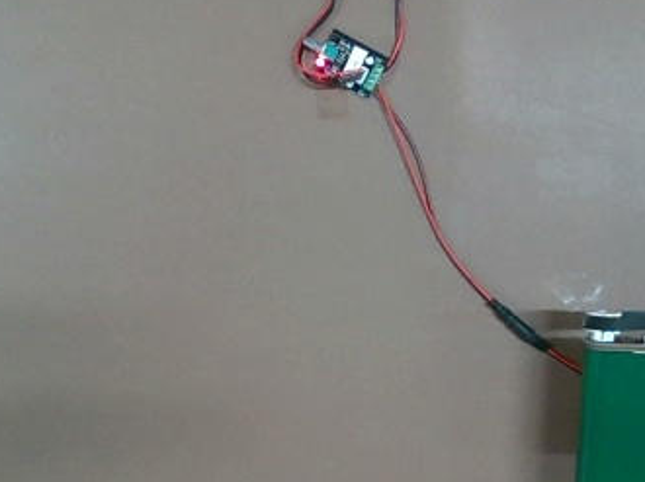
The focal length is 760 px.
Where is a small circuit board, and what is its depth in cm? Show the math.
Position in the image: (344, 57)
Edges: (320, 48), (380, 78)
Span in pixels = √((380 − 320)² + (78 − 48)²) = 67 px
Physical span ≈ 5.0 cm
Depth = focal length × physical span / span in pixels = 760 × 5.0 / 67 = 56.7 cm
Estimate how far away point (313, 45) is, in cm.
57.6
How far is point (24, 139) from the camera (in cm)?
58.5
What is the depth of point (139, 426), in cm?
60.6
